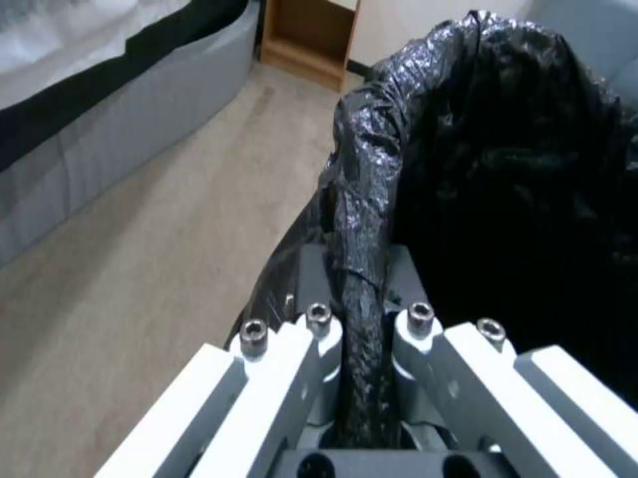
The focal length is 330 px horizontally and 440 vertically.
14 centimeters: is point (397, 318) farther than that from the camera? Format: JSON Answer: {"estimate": false}
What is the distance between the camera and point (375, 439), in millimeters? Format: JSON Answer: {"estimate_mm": 87}
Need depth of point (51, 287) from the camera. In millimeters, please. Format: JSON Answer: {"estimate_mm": 556}
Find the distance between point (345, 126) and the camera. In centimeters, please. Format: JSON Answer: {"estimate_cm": 12}
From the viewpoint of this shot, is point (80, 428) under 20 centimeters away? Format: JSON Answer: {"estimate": false}
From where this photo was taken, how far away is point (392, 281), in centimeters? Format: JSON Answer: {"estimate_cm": 10}
